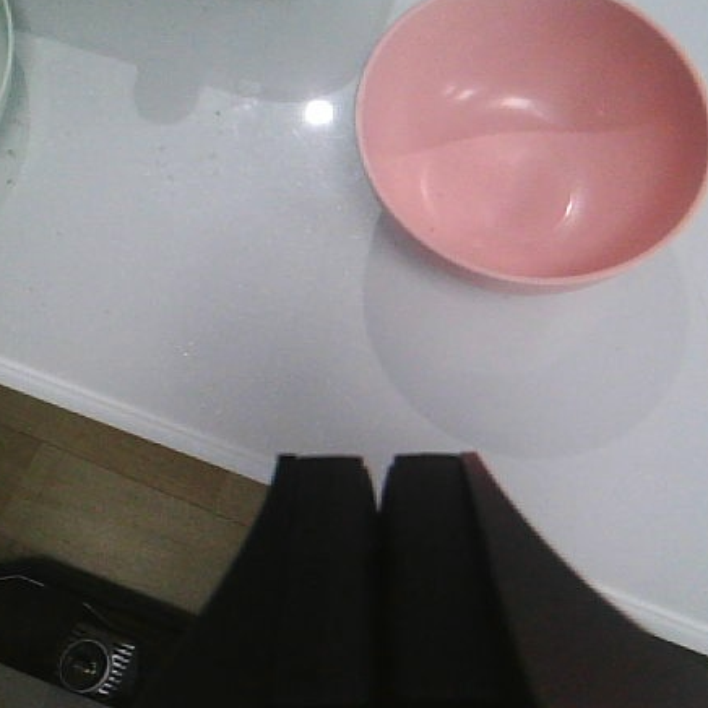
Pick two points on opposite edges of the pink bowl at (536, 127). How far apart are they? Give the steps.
Physical size: about 13.1 cm
Edges: (362, 83), (707, 177)
Size in the image = sqrt((707 - 362)^2 + (177 - 83)^2) = 358 px
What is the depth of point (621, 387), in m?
0.33
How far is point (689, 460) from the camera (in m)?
0.32
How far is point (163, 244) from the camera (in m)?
0.34
